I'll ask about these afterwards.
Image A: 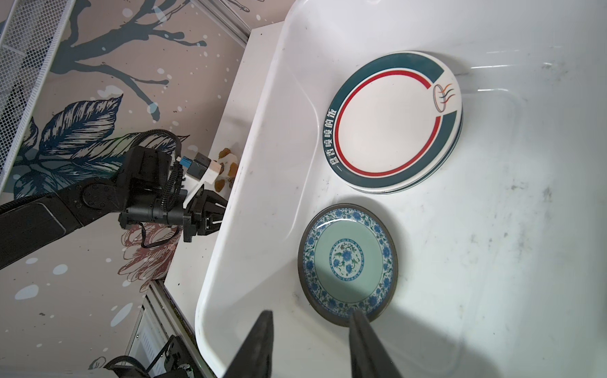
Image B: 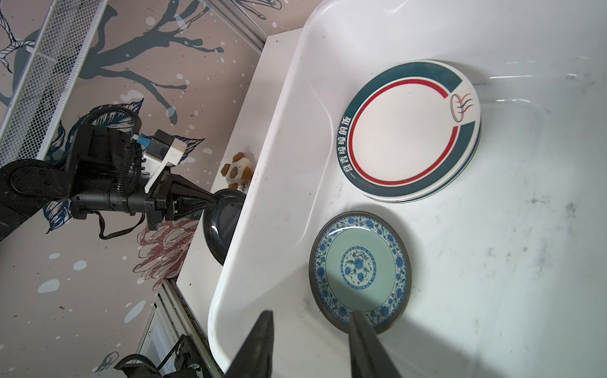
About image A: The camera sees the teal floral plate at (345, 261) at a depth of 327 mm.
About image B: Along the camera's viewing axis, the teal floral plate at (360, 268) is 323 mm out.
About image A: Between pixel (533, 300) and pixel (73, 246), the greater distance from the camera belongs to pixel (73, 246).
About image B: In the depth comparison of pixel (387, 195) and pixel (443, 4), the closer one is pixel (443, 4).
